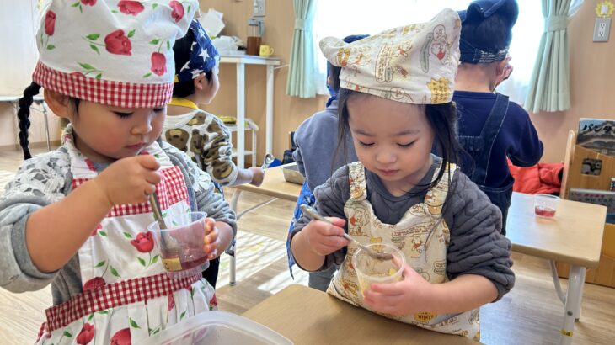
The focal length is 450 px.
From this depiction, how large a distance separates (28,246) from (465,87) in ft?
4.40

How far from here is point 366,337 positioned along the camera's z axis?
33.3 inches

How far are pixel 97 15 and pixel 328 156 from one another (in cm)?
105

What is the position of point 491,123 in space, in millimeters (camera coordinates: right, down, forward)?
(607, -162, 1494)

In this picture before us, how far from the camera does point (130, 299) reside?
2.72ft

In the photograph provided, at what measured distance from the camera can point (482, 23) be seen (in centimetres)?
142

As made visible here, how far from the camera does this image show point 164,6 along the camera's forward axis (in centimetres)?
81

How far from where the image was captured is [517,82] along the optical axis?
3.64 meters

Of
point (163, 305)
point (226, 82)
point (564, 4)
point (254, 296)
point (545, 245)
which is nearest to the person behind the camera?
point (163, 305)

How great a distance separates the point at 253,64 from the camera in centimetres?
507

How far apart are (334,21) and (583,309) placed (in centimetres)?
326

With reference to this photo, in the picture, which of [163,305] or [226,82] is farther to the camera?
[226,82]

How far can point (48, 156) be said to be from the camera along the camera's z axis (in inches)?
31.9

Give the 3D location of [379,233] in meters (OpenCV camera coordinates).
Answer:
(0.14, 0.12, 0.91)

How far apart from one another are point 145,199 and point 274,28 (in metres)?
4.59

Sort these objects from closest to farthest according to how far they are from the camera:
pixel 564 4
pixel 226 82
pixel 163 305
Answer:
pixel 163 305 → pixel 564 4 → pixel 226 82

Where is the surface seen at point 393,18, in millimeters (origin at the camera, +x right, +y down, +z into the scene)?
(779, -1401, 4129)

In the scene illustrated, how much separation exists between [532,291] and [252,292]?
5.39 feet

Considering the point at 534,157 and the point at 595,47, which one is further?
the point at 595,47

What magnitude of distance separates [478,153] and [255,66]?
395cm

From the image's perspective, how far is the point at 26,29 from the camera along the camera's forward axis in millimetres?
6258

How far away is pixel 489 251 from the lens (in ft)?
2.69

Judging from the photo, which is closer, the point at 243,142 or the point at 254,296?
the point at 254,296
